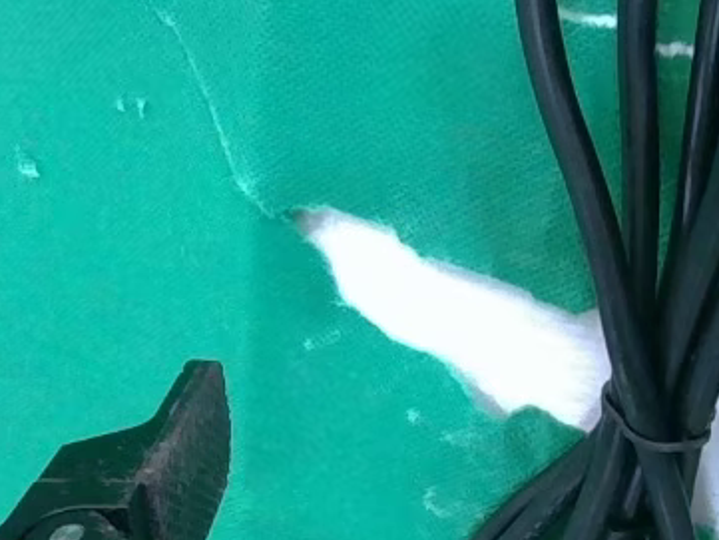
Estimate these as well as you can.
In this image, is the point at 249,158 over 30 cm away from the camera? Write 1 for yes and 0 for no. 0
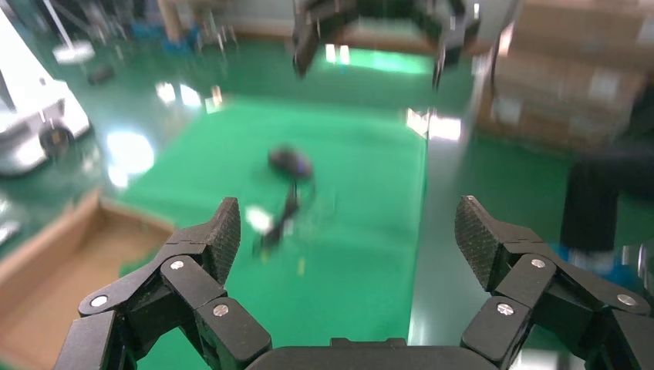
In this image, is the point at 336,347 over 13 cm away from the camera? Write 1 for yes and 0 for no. 0
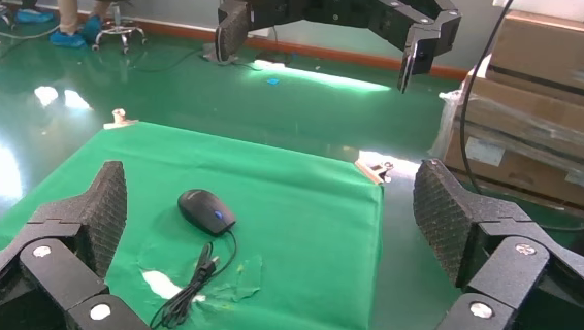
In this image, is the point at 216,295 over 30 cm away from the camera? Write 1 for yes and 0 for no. 1
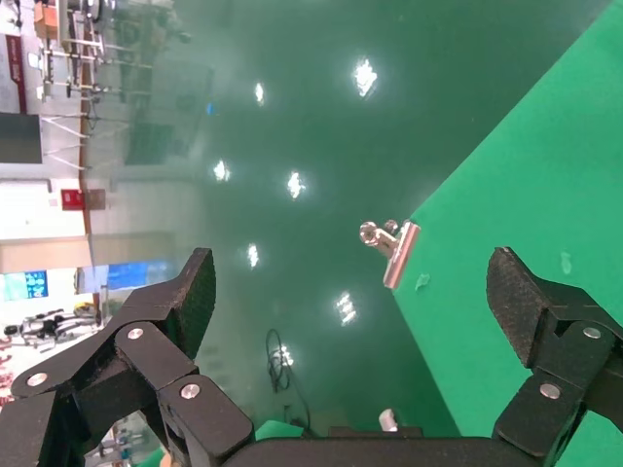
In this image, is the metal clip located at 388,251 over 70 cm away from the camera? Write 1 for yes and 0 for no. 0
